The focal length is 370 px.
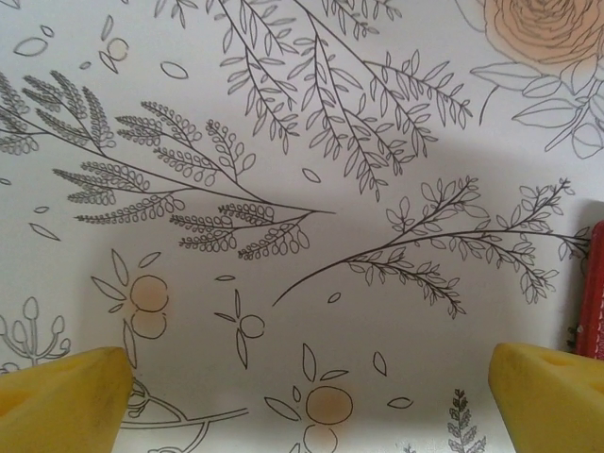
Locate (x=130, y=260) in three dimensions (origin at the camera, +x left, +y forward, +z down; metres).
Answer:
(0.048, 0.100, 0.009)

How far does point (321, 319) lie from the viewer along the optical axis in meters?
0.101

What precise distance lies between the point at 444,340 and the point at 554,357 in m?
0.027

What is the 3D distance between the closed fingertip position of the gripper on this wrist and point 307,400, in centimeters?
1.5

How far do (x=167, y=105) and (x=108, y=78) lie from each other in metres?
0.018

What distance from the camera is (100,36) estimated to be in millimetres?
100

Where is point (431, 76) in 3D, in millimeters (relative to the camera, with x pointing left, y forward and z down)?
(-35, 101, -42)

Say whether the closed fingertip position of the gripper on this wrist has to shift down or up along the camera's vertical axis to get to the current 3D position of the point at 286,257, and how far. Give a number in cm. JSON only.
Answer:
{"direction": "up", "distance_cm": 2.6}

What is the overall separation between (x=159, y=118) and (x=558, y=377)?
0.111m

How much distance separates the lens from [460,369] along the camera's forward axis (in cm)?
10.1

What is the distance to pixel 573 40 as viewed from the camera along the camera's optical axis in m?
0.101

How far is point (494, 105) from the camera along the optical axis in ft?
0.332

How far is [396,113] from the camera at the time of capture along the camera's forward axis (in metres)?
0.101

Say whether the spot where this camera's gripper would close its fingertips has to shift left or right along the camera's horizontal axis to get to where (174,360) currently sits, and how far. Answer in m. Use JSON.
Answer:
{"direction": "left", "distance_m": 0.038}

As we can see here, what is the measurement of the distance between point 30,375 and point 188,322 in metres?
0.036

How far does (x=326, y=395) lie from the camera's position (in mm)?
101

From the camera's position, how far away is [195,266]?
100 millimetres

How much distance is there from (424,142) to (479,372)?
6.6 centimetres

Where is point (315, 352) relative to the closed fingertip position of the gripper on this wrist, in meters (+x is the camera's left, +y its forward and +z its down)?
(-0.001, 0.007, 0.000)

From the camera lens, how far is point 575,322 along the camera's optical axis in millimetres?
101

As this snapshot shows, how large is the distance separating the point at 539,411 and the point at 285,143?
0.281 ft

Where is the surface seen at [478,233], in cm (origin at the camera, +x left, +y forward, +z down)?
(-4.8, 10.1, 0.2)
